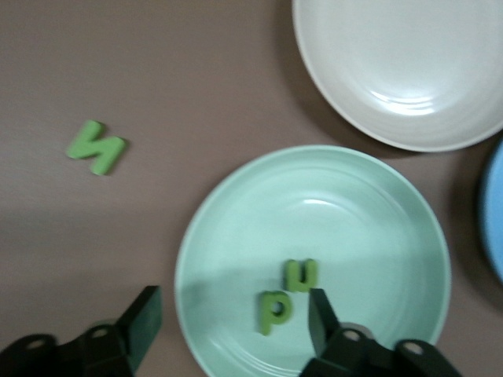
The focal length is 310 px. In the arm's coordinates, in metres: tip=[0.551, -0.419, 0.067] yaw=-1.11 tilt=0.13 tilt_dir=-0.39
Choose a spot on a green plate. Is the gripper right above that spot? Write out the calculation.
Green plate: at (369, 196)
Spot straight below the gripper: (232, 273)
Error right in the image ≈ 0.107 m
Error up in the image ≈ 0.056 m
Image right, in the arm's axes = (cos(yaw), sin(yaw)) = (cos(-1.11), sin(-1.11)) = (0.445, -0.896)
Image up, in the arm's axes = (-sin(yaw), cos(yaw)) = (0.896, 0.445)
Move = error right * image right + error up * image up = 0.107 * (0.445, -0.896) + 0.056 * (0.896, 0.445) = (0.098, -0.071) m
Target = tip + move = (0.551, -0.419) + (0.098, -0.071) = (0.649, -0.490) m
Distance to move = sqrt(0.098^2 + (-0.071)^2) = 0.121 m
Lined up (within 0.02 m)? 0.121 >= 0.02, so no
